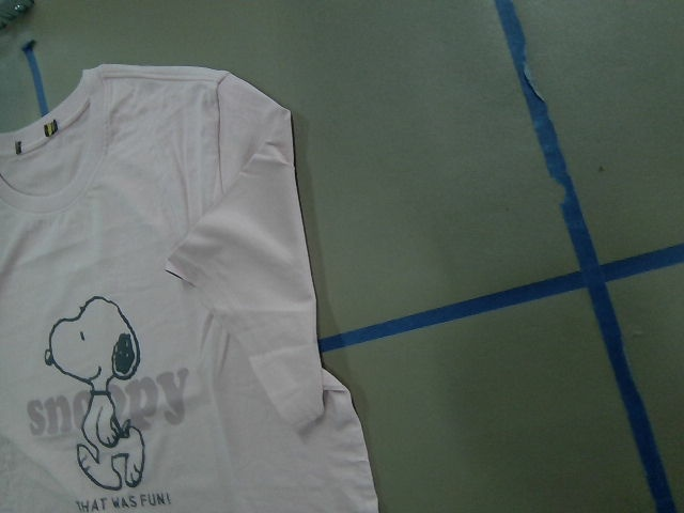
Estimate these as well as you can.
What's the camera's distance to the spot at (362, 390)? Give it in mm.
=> The camera is 342 mm from the spot at (362, 390).
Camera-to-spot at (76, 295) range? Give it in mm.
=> That's 450 mm.
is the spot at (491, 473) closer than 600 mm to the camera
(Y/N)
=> Y.
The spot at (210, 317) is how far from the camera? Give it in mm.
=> 389 mm from the camera.
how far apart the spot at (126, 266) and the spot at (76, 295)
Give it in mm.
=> I get 68 mm.
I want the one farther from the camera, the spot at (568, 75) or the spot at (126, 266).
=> The farther one is the spot at (126, 266).
